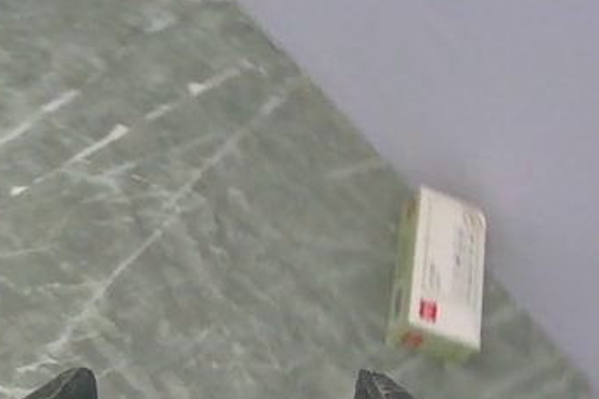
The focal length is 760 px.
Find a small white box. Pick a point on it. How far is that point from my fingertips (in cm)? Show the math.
Where the fingertips would meet: pixel (224, 389), depth ≈ 14.9 cm
Small white box: pixel (443, 270), depth ≈ 50.7 cm
Forward = object depth − fingertip depth = 50.7 − 14.9 = 35.8 cm
Right of the fingertips ≈ 13.3 cm
Down from the fingertips ≈ -3.4 cm
Total distance = √(forward² + right² + down²) = √(35.8² + 13.3² + (-3.4)²) = 38.3 cm
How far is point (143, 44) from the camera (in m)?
0.542
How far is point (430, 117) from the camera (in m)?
0.535
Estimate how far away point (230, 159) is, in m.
0.526
